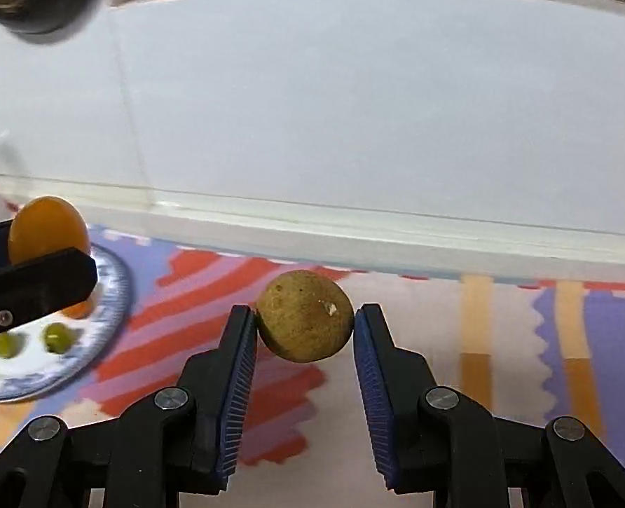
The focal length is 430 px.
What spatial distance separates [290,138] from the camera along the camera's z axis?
0.342 metres

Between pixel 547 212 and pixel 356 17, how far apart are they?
22.0cm

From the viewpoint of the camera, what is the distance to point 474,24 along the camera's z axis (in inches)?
9.75

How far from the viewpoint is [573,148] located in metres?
0.282

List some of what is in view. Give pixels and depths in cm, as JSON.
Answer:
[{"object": "small brownish-yellow round fruit", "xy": [303, 315], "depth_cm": 11.9}]

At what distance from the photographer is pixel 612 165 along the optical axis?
280mm

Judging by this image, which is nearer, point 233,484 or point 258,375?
point 233,484

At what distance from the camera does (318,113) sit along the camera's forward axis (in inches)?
12.67

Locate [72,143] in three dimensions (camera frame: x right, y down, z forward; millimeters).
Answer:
(-263, -114, 409)

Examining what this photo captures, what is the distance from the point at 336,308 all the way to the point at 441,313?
0.804 ft

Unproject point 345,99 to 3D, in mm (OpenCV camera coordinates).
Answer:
(25, -115, 309)

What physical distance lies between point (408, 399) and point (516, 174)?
0.280m

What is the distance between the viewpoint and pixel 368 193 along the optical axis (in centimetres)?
35.7

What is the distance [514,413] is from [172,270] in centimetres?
32.5

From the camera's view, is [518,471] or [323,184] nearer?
[518,471]

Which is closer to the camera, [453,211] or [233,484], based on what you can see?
[233,484]

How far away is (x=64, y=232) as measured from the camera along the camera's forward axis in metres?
0.137

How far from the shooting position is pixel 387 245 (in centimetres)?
36.6
